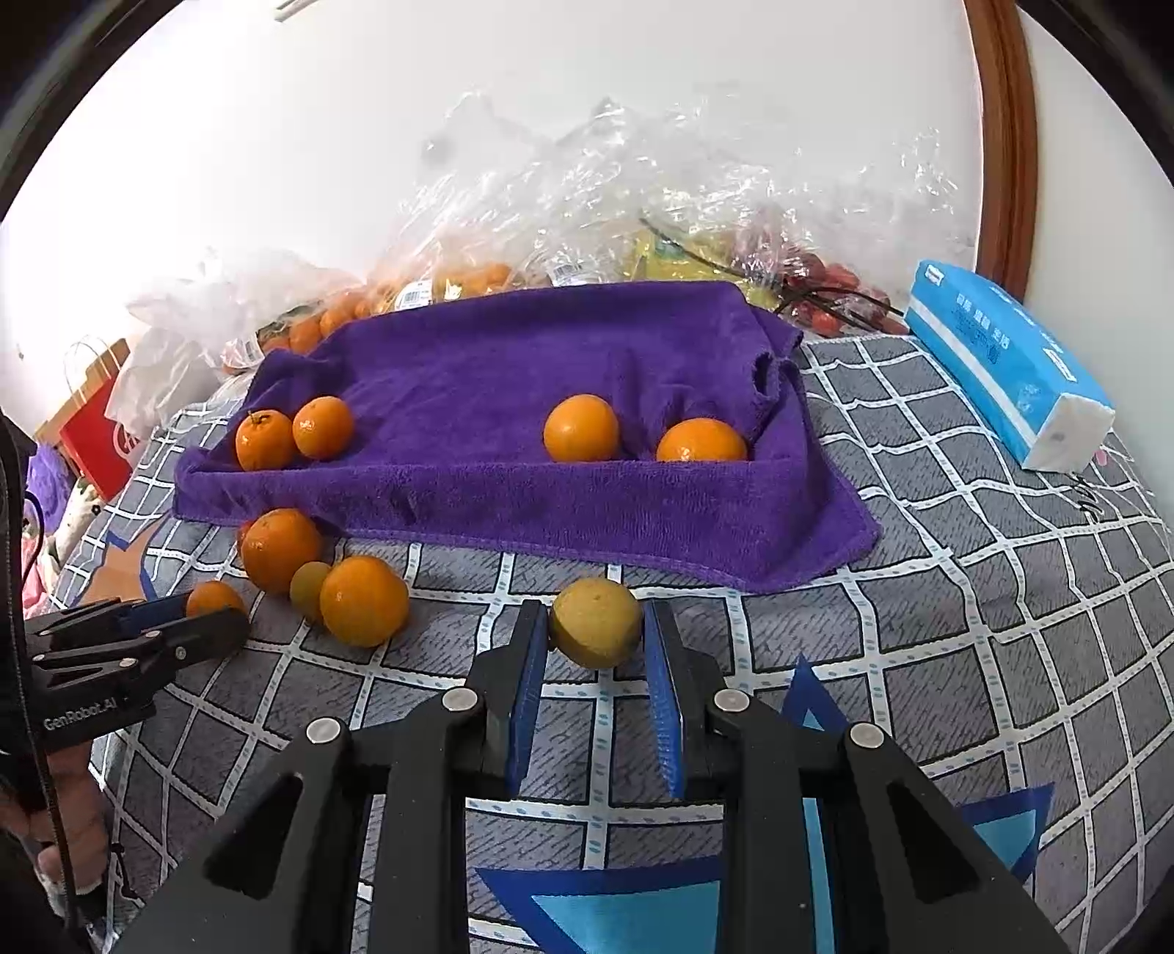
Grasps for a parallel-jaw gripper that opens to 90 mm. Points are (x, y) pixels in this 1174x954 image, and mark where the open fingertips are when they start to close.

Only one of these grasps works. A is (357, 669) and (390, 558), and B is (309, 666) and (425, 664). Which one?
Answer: A

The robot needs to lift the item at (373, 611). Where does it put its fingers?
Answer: [[319, 660], [421, 563]]

